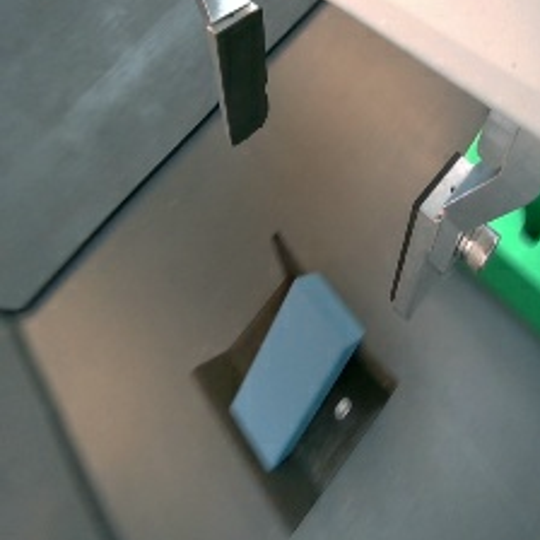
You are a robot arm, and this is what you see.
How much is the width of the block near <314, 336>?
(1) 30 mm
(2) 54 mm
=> (2)
